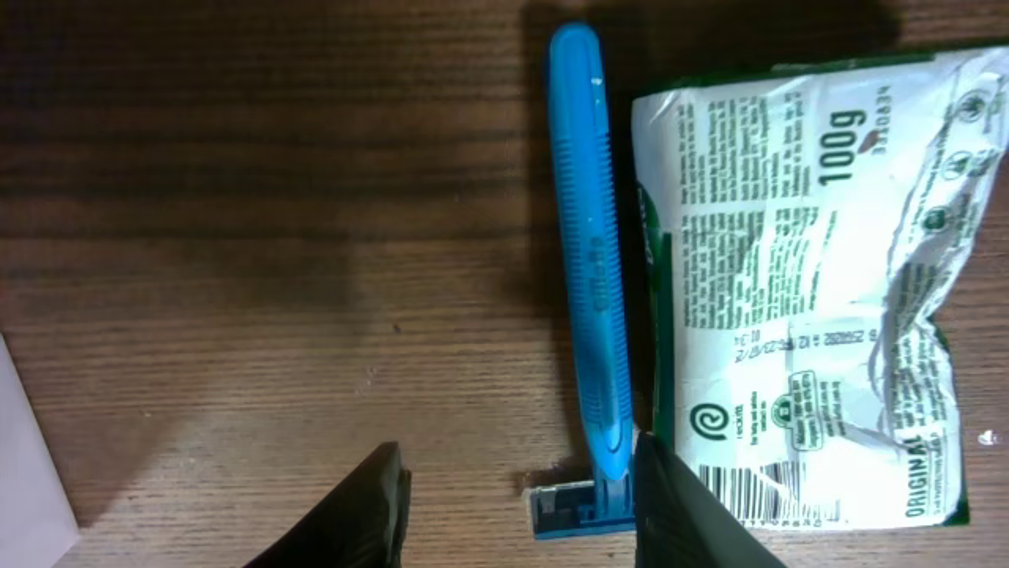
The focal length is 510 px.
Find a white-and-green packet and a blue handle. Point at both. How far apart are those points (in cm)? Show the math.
White-and-green packet: at (817, 166), depth ≈ 7.8 cm
Blue handle: at (579, 123), depth ≈ 9.3 cm
Offset across the image ≈ 3.6 cm
Depth offset = 9.3 − 7.8 = 1.5 cm
Distance = √(offset across the image² + depth offset²) = √(3.6² + 1.5²) = 3.9 cm
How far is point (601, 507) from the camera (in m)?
0.122
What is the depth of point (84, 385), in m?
0.126
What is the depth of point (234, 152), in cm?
10.7
